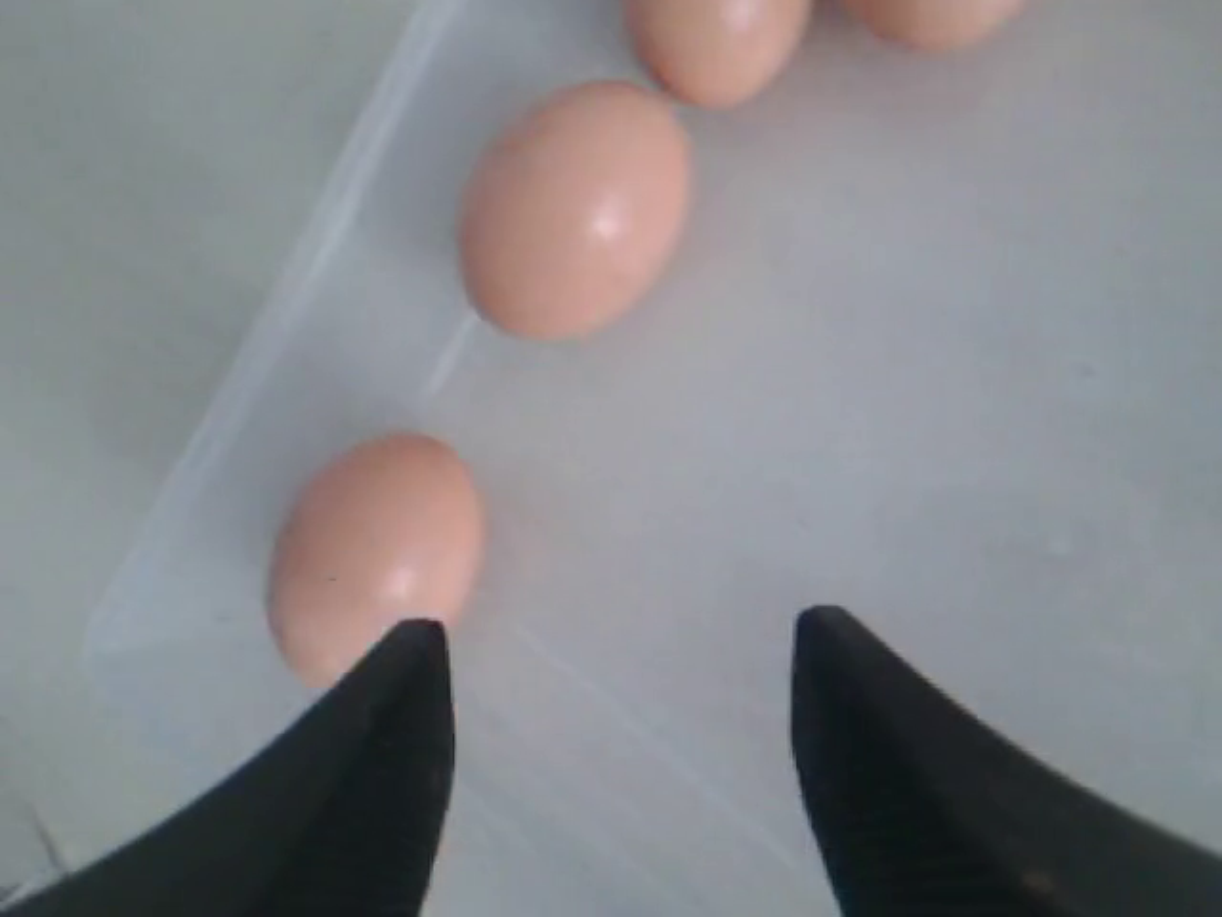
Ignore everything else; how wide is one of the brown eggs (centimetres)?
Around 4.7 centimeters across.

